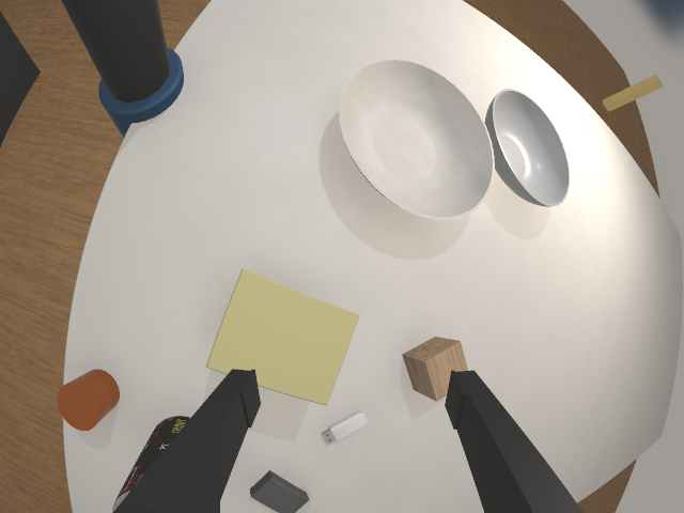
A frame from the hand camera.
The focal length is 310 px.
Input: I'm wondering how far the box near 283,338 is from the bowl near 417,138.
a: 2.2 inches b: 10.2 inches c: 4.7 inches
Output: b: 10.2 inches
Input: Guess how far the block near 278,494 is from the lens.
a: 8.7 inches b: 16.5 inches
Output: a: 8.7 inches
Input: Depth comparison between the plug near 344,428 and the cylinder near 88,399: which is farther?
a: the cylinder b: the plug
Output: b: the plug
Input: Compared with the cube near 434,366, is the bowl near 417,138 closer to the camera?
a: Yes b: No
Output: b: No
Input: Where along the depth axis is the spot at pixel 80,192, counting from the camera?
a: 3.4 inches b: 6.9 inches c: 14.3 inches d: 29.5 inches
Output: d: 29.5 inches
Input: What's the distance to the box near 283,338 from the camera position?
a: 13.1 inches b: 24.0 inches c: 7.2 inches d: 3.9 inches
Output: c: 7.2 inches
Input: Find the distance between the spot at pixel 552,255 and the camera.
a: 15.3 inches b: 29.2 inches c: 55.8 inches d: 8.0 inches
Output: a: 15.3 inches
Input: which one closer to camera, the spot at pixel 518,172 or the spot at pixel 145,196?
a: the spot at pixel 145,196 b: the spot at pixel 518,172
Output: a: the spot at pixel 145,196
